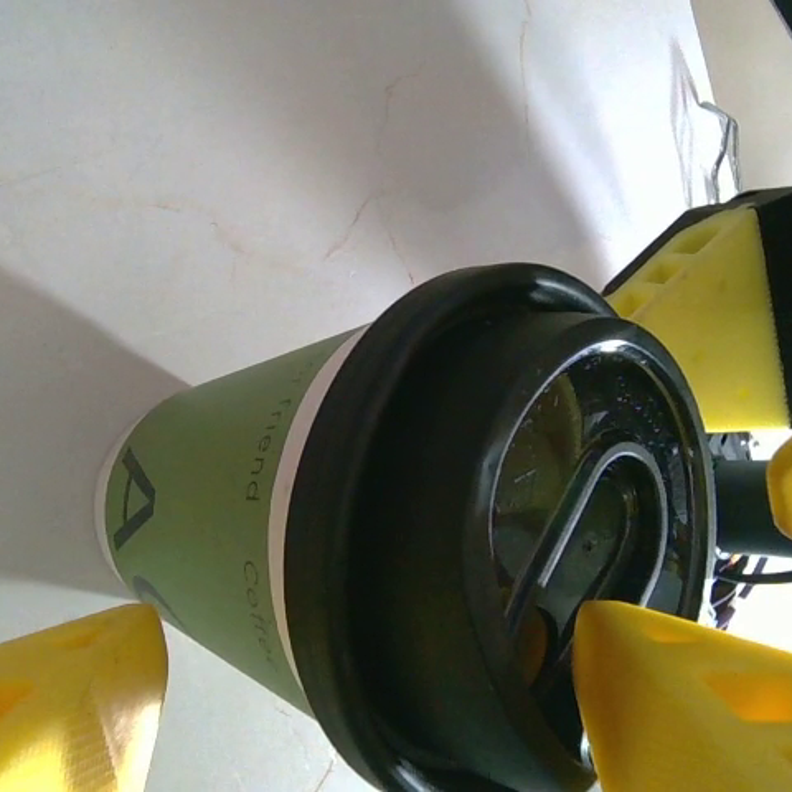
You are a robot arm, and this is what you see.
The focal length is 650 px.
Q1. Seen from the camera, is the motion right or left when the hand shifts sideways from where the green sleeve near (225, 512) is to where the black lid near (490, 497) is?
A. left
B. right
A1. B

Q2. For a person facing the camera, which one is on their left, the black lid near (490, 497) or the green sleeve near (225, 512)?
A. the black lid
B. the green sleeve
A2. A

